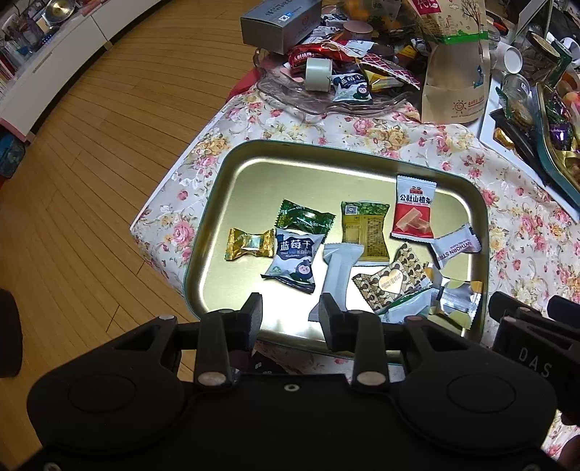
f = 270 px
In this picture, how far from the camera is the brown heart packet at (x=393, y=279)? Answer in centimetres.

24.6 cm

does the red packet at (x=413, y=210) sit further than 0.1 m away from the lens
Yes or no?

yes

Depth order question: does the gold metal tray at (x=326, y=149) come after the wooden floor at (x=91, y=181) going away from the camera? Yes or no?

no

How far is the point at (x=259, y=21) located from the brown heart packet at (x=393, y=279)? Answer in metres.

0.377 m

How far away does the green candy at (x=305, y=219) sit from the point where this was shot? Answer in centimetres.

27.7 cm

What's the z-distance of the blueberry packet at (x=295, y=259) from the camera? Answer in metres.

0.252 m

